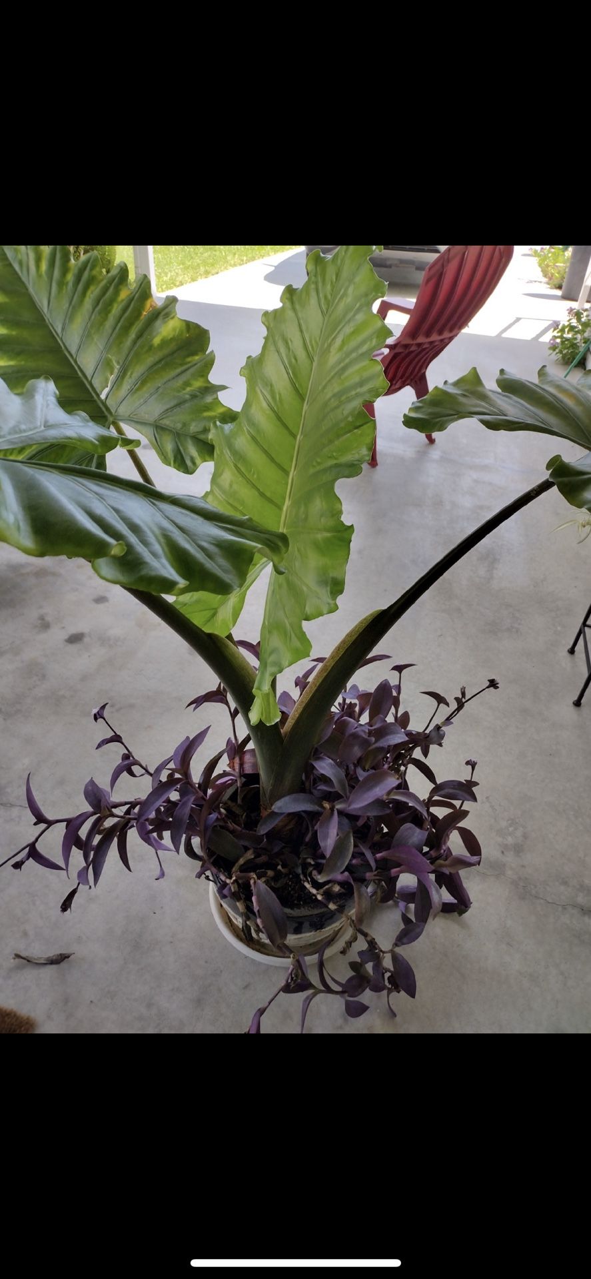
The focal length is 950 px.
Q1. Which has more distance from the camera: the green stem at (361, 649) or the white plastic pot? Reply in plain English.
A1. Probably the white plastic pot.

Q2. I'd like the real length of the red adirondack chair, please. Reply in plain English.
A2. Estimated 0.87 metres.

Q3. Please compute the straight-line distance between the green stem at (361, 649) and the white plastic pot at (289, 942). Reply in plain English.
A3. Looks like 0.62 metres.

